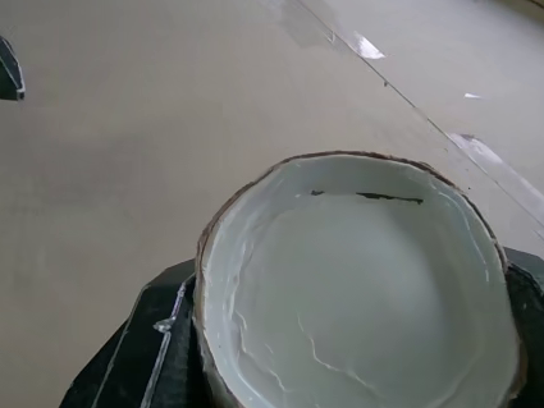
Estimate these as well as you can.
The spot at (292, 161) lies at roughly 0.09m from the camera.
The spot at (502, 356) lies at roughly 0.07m from the camera.
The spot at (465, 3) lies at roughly 0.48m from the camera.
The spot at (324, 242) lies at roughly 0.09m from the camera.
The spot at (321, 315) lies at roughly 0.08m from the camera.
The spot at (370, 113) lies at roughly 0.37m from the camera.
